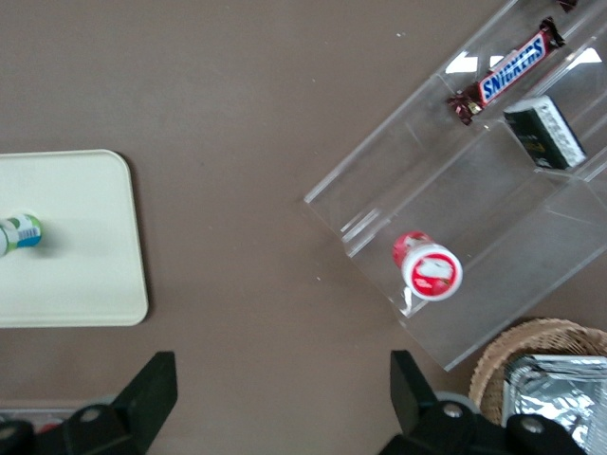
depth reading for the tray @ (86,237): 544 millimeters
measured depth of the point at (499,151): 414 millimeters
depth of the point at (470,123): 466 millimeters
the point at (194,64) camera range: 488 millimeters
the point at (556,396) distance from viewpoint: 501 millimeters
depth at the point at (188,247): 541 millimeters
